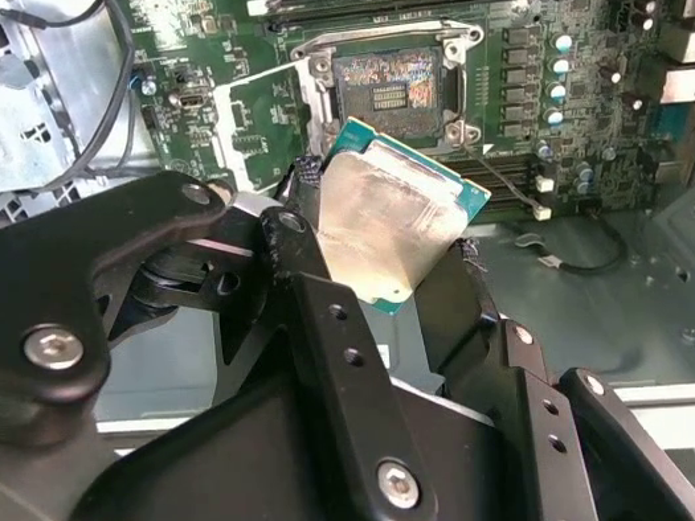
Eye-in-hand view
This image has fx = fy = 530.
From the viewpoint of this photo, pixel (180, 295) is 10.2 cm away.
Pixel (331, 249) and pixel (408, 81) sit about 16.9 cm from each other.
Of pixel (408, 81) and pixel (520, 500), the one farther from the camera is pixel (408, 81).
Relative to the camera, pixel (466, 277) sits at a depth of 13.8 cm.
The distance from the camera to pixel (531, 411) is 9.0 cm.
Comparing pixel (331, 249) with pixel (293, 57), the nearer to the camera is pixel (331, 249).
